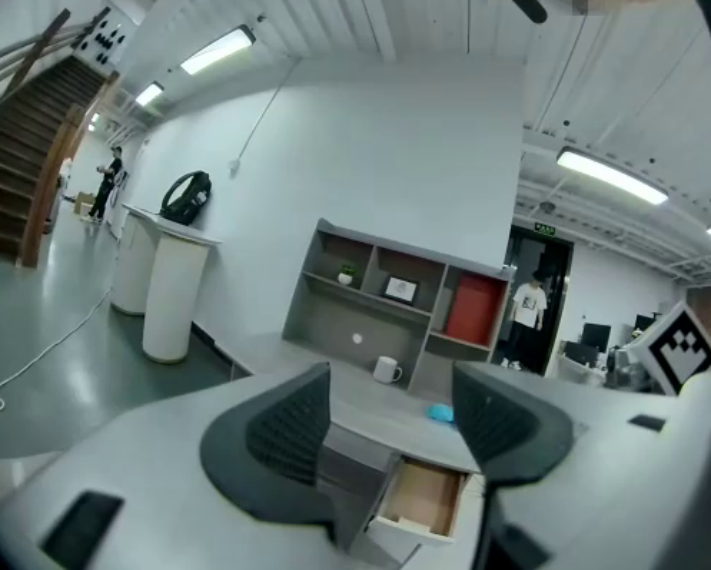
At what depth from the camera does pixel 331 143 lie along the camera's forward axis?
121.7 cm

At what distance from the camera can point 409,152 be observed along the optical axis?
1.016m

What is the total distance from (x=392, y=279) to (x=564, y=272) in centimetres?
378.8

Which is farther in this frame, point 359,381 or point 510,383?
point 359,381

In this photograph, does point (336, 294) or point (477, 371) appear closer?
point (477, 371)

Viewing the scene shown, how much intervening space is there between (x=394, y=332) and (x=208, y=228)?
5.402 ft

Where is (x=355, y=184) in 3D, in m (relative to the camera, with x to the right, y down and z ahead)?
(-0.013, -0.561, 1.125)

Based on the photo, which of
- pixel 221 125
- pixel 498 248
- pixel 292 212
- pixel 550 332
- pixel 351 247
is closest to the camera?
pixel 498 248

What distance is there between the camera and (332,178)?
3.891ft

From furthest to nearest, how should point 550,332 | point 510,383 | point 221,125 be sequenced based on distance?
point 550,332 > point 221,125 > point 510,383

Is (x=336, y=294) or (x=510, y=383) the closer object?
(x=510, y=383)

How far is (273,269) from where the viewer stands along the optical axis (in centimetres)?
129.7

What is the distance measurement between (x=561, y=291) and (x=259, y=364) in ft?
14.039

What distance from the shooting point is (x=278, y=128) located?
142.9 centimetres

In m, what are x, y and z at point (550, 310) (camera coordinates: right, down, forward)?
(3.254, 0.540, 2.772)

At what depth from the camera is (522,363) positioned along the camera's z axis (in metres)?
2.914

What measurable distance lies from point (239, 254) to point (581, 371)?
4013 millimetres

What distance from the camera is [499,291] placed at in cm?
78.5

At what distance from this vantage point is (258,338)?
96.5 centimetres

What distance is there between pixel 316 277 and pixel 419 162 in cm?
79.9

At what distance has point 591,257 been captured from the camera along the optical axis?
2.379 meters

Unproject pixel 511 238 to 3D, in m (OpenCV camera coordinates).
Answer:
(2.707, -0.768, 3.074)

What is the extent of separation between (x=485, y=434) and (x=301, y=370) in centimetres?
7.9
